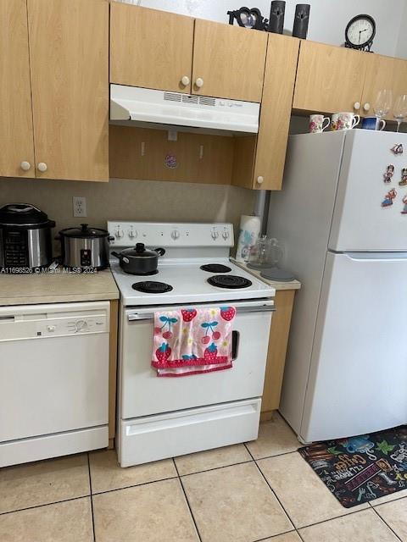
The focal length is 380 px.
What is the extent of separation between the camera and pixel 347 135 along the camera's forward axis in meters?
1.76

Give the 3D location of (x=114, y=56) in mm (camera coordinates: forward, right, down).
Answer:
(1750, -403, -978)

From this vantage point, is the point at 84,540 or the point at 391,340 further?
the point at 391,340

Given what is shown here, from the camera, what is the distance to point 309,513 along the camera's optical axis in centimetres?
174

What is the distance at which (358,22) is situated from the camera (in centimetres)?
221

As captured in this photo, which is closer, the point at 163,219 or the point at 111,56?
the point at 111,56

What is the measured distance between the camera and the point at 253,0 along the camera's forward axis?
2252 millimetres

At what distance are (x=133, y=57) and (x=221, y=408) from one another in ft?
5.84

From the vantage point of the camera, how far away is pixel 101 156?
186 cm

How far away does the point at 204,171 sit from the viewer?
2.41 meters

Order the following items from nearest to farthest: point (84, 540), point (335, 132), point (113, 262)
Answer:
point (84, 540) < point (335, 132) < point (113, 262)

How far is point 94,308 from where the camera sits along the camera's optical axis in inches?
67.3

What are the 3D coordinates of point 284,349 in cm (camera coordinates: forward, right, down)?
(220, 46, 45)

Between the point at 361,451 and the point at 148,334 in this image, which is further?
the point at 361,451

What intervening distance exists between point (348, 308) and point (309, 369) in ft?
1.32

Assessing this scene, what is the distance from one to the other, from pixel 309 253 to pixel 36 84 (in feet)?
5.03

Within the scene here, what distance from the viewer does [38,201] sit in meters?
2.14

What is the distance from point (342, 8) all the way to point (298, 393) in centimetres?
239

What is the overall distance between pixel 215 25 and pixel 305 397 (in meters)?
1.97

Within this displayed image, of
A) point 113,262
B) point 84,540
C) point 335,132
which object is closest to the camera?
point 84,540

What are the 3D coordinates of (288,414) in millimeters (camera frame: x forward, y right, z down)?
(2295, 509, 858)

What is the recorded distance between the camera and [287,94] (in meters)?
2.06

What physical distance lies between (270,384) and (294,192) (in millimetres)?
1121
